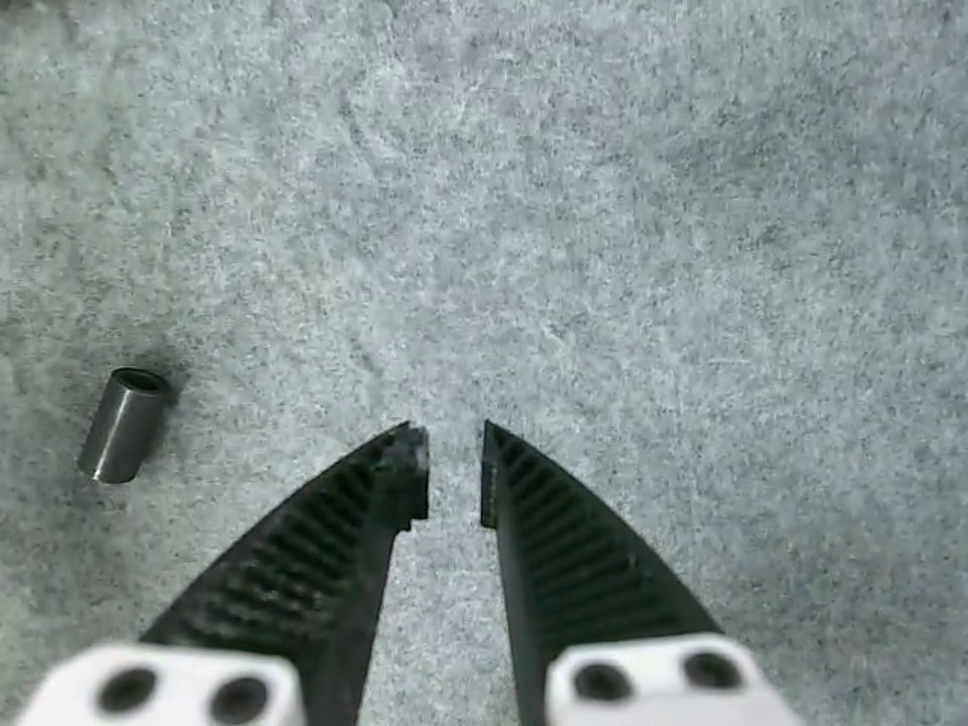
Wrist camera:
real length of the short dark metal sleeve near x=136, y=397? (in cm) ~3.7 centimetres
please estimate depth for the short dark metal sleeve near x=136, y=397
(in cm) ~21.4 centimetres
